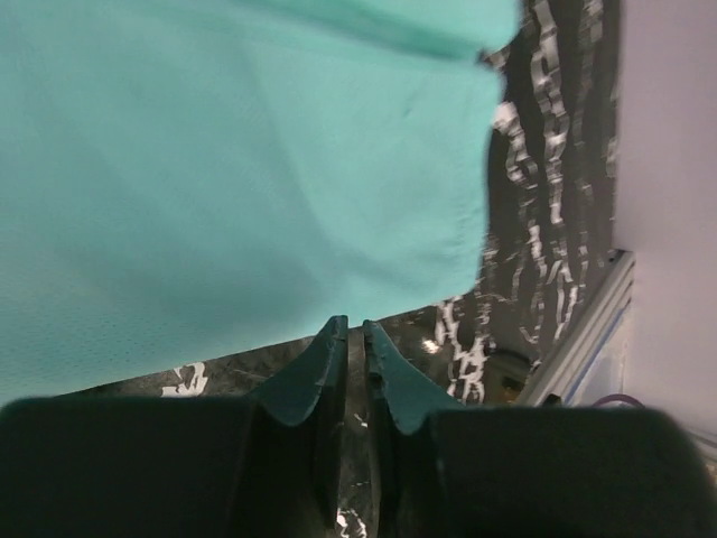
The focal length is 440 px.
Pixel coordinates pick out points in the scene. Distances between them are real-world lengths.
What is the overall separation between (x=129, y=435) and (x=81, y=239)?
10.3 cm

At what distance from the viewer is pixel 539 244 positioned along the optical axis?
319 mm

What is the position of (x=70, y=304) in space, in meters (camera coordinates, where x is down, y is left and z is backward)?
(0.008, 0.079, -0.117)

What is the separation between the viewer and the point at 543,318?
36.1 centimetres

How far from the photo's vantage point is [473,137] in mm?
197

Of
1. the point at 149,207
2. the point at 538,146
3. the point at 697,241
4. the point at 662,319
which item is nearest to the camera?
the point at 149,207

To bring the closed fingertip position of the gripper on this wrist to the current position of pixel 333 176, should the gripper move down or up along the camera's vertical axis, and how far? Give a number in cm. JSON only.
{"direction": "up", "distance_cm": 5.6}

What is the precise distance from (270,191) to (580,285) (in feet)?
1.146

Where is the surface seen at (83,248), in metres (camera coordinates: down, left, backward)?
(-0.007, 0.074, -0.116)

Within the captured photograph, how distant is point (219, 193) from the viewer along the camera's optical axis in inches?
5.48

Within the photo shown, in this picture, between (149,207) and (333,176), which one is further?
(333,176)

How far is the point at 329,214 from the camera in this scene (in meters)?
0.170

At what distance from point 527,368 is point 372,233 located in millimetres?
243

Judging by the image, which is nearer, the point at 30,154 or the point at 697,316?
the point at 30,154

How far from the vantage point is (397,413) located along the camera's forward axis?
0.241 feet

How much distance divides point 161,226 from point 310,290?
0.063 m

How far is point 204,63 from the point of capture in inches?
4.97

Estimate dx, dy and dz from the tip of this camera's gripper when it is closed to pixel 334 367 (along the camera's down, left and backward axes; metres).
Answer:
(0.003, 0.004, 0.043)

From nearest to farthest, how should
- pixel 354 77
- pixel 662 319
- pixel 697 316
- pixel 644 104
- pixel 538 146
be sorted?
pixel 354 77 → pixel 538 146 → pixel 644 104 → pixel 697 316 → pixel 662 319

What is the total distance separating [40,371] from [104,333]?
1.8 cm

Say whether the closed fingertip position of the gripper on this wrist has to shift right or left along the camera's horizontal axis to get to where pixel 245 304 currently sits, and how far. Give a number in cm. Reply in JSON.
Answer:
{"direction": "left", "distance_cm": 3.9}

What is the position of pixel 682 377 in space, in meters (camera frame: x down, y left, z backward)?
(0.135, -0.418, -0.560)

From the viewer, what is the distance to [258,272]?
15.7 cm

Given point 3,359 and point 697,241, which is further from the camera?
point 697,241

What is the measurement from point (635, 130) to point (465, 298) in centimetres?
29.4

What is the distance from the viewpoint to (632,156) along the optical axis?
0.434m

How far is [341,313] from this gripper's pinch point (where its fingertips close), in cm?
3.6
